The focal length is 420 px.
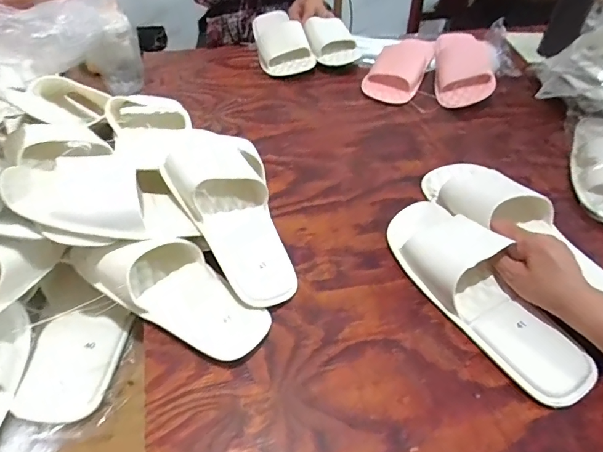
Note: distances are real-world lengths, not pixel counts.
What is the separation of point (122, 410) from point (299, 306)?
20.2 cm

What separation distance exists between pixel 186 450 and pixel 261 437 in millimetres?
62

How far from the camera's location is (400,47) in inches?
31.94

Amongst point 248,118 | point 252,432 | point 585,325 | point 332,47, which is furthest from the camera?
point 332,47

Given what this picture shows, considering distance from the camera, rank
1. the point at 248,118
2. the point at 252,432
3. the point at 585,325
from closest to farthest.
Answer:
the point at 252,432
the point at 585,325
the point at 248,118

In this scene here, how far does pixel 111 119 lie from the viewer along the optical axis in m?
0.575

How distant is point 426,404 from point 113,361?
0.319 m

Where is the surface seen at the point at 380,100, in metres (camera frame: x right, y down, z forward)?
(0.143, -0.225, 0.753)

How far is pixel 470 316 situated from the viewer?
17.20 inches

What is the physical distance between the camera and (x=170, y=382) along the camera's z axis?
1.264ft

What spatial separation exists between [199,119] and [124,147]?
198 millimetres

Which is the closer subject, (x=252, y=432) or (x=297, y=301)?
(x=252, y=432)

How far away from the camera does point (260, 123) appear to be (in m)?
0.701

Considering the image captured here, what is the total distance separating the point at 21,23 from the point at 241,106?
34.9 centimetres

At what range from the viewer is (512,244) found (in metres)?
0.456

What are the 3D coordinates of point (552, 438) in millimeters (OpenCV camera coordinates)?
(219, 185, 368)

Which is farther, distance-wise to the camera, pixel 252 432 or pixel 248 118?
pixel 248 118

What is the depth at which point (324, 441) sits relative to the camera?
35.6 cm

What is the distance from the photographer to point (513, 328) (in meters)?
0.429

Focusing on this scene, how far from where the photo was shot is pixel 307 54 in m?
0.793

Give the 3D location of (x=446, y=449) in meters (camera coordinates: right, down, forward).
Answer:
(0.122, 0.189, 0.356)

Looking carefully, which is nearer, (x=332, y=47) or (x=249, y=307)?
(x=249, y=307)

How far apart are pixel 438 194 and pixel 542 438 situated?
29.4cm
